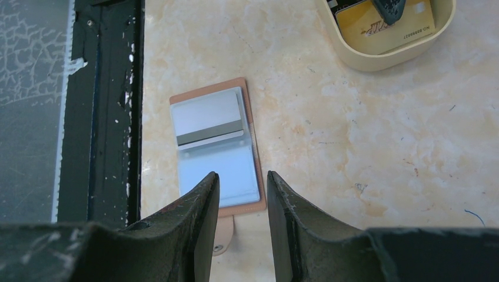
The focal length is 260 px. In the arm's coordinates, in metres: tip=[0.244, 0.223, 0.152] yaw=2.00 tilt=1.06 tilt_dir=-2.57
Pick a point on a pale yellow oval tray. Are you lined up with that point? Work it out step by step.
Pale yellow oval tray: at (362, 61)
Spot straight below the gripper: (276, 182)
Error right in the picture ≈ 0.093 m
Error up in the picture ≈ 0.116 m
Picture right, in the arm's axes = (cos(yaw), sin(yaw)) = (cos(2.00), sin(2.00)) = (-0.416, 0.909)
Picture up, in the arm's axes = (-sin(yaw), cos(yaw)) = (-0.909, -0.416)
Move = error right · picture right + error up · picture up = 0.093 · (-0.416, 0.909) + 0.116 · (-0.909, -0.416) = (-0.144, 0.036) m
Goal = tip + move = (0.244, 0.223) + (-0.144, 0.036) = (0.100, 0.259) m
Distance to move = √((-0.144)² + 0.036²) = 0.148 m
Lined up (within 0.02 m)? 0.148 ≥ 0.02, so no
